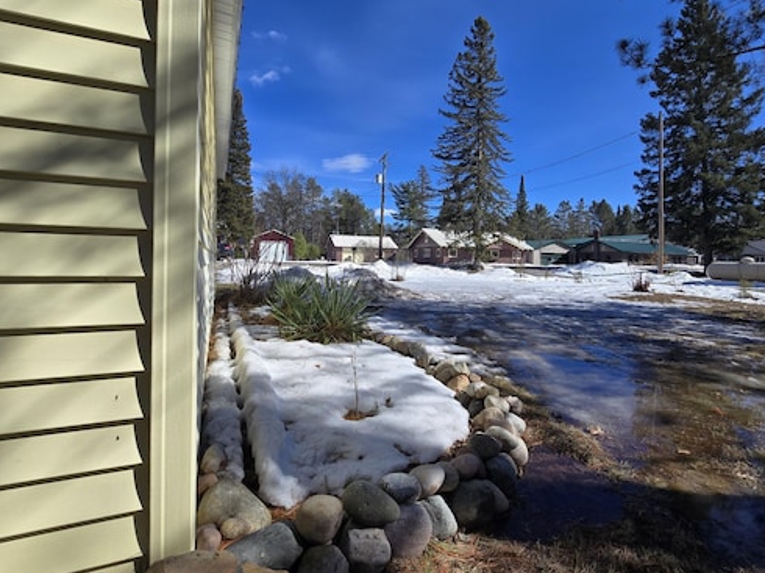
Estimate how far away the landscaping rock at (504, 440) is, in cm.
228.7
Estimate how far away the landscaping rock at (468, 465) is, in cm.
200.0
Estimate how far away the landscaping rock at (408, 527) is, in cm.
155.9
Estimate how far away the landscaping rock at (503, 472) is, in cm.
203.1
